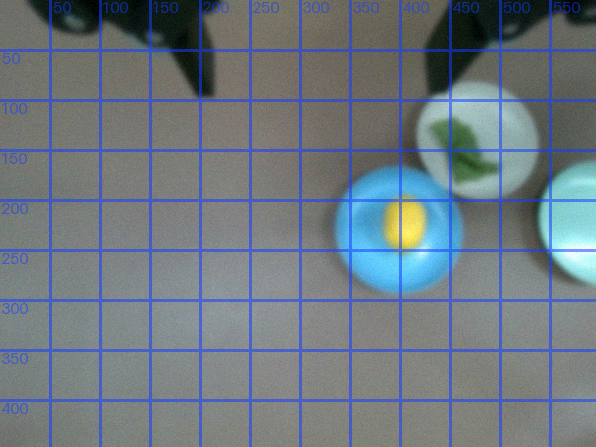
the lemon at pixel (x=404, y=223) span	3.5 inches.
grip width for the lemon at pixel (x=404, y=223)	2.4 inches.
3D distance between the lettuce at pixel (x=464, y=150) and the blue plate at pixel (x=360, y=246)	8.9 inches.
